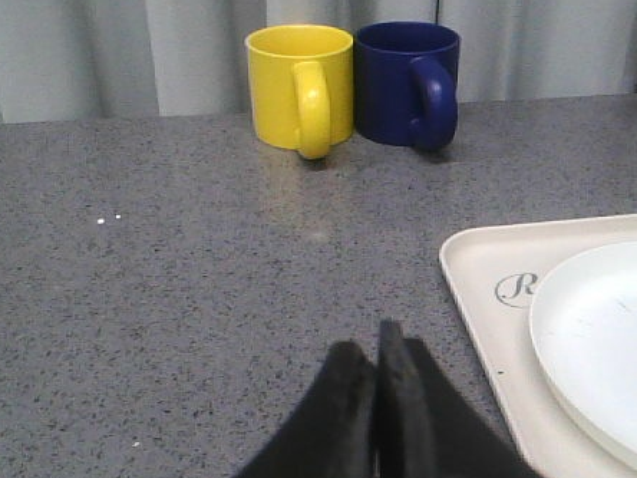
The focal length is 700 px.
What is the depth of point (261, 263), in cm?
44.4
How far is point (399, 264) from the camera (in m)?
0.443
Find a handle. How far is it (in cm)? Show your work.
Pixel: (313, 106)
Edges: (310, 61), (315, 157)
Size in the image = sqrt((315 - 310)^2 + (157 - 61)^2) = 96 px
Actual size: about 7.3 cm
Distance from the camera = focal length * actual size / size in the image = 700 * 7.3 / 96 = 53.2 cm
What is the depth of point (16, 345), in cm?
37.9
